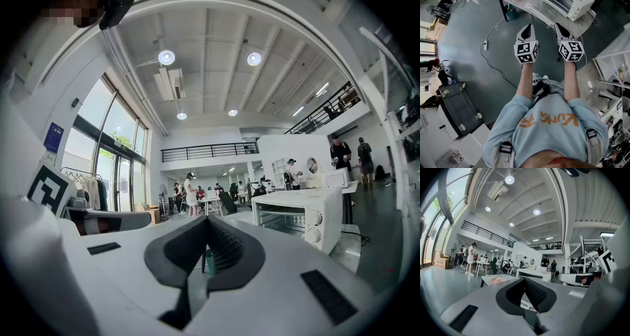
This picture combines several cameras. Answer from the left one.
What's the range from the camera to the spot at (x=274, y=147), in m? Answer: 4.482 metres
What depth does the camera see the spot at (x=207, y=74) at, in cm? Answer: 366.2 centimetres
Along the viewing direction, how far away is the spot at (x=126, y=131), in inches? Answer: 133.4 inches
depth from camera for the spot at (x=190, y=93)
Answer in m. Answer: 4.486 metres
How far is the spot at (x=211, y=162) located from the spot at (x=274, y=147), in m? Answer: 3.518 metres
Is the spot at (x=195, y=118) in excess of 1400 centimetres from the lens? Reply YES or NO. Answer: NO
